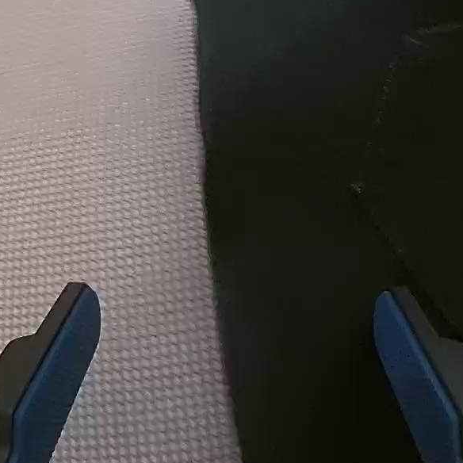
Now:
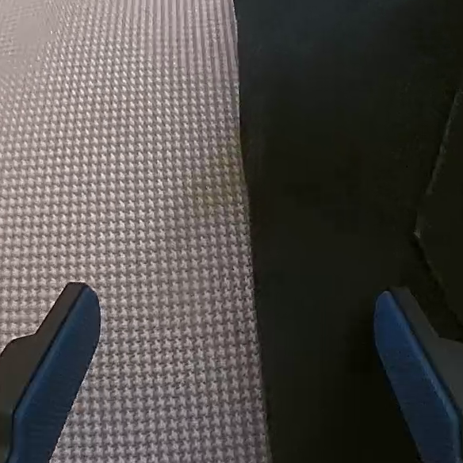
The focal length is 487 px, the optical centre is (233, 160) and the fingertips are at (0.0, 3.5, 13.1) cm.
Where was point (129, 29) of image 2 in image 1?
[107, 45]
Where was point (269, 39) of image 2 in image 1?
[218, 37]
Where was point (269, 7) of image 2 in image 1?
[212, 7]
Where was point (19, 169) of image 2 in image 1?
[15, 177]
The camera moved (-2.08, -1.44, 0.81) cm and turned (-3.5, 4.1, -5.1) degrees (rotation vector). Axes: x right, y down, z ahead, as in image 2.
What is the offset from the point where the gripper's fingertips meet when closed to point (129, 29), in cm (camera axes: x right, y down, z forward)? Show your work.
Same point in image 1: (107, 45)
Lens distortion: small
Without the rotation = (107, 45) rotated by (3.5, -4.1, 5.1) degrees = (79, -3)
Parallax in x = 79 − 129 = -50 px
Pixels from centre = 79 − 233 = -154 px
Depth = (focal length × move right − pixels from centre × move ahead) ÷ parallax = (487 × (-2.08) − (-154) × 0.81) ÷ (-50) = (-1012.96 − (-124.74)) ÷ (-50) = -888.22 ÷ (-50) = 17.8 cm
Right of the camera ≈ -3.9 cm
Down from the camera ≈ -5.0 cm
From the fingertips = (right, down, depth) − fingertips = (-3.9, -5.0, 17.8) − (0.0, 3.5, 13.1) = (-3.9, -8.5, 4.7) cm
If I closed now, would that point be between the fingertips? no
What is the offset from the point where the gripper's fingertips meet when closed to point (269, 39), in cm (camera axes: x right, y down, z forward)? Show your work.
Same point in image 1: (218, 37)
Lens distortion: small
Without the rotation = (218, 37) rotated by (3.5, -4.1, 5.1) degrees = (195, 2)
Parallax in x = 195 − 269 = -74 px
Pixels from centre = 195 − 233 = -38 px
Depth = (focal length × move right − pixels from centre × move ahead) ÷ parallax = (487 × (-2.08) − (-38) × 0.81) ÷ (-74) = (-1012.96 − (-30.78)) ÷ (-74) = -982.18 ÷ (-74) = 13.3 cm
Right of the camera = (x − centre x) × depth ÷ focal length = (269 − 233) × 13.3 ÷ 487 = 1.0 cm
Down from the camera = (y − centre y) × depth ÷ focal length = (39 − 160) × 13.3 ÷ 487 = -3.3 cm
From the fingertips = (right, down, depth) − fingertips = (1.0, -3.3, 13.3) − (0.0, 3.5, 13.1) = (1.0, -6.8, 0.2) cm
If I closed now, would that point be between the fingertips? no
